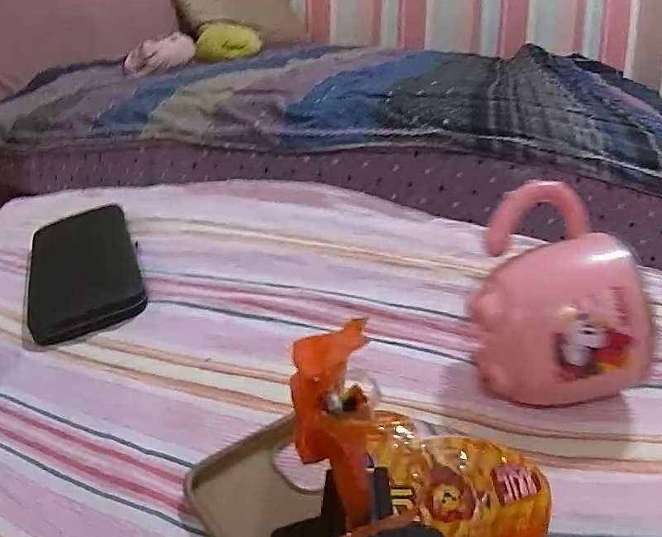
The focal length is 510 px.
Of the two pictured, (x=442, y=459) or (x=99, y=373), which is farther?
(x=99, y=373)

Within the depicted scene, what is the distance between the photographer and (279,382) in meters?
0.215

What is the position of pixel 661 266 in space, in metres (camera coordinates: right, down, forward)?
(0.499, -0.021, 0.663)

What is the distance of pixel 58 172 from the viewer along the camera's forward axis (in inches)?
39.88

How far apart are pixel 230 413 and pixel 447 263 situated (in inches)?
6.12

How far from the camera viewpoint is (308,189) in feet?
1.235

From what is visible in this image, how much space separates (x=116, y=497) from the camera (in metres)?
0.160

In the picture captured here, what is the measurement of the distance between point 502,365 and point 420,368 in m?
0.038

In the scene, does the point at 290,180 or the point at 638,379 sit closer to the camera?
the point at 638,379

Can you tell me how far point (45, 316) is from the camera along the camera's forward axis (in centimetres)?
25.3

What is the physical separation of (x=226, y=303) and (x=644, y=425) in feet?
0.700

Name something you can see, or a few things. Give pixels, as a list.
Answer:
- looped handle (572, 202)

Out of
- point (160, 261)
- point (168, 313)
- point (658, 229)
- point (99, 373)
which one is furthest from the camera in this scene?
point (658, 229)

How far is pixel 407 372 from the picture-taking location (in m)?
0.219

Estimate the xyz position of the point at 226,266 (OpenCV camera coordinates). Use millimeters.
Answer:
(-62, -2, 300)

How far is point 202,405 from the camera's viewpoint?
20.5 cm

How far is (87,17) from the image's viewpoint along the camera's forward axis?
1703 millimetres

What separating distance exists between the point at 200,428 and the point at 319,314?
0.089 meters
